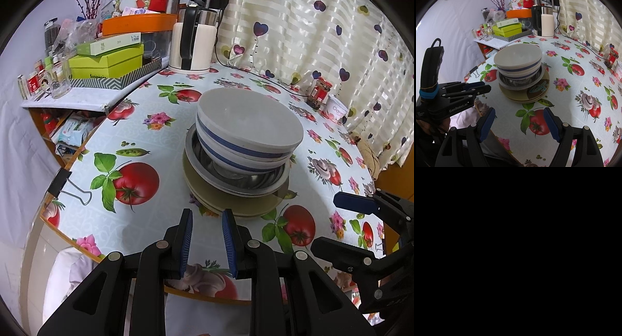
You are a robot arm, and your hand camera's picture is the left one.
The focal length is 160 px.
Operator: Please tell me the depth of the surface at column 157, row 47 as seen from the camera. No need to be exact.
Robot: 47 centimetres.
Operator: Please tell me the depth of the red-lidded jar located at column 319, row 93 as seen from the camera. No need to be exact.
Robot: 44 centimetres.
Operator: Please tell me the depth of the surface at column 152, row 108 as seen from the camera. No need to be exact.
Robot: 30 centimetres.
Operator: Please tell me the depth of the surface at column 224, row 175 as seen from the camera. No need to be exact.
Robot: 16 centimetres.
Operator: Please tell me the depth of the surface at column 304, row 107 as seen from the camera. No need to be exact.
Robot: 47 centimetres.
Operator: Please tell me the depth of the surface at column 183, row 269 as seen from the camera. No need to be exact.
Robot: 7 centimetres.
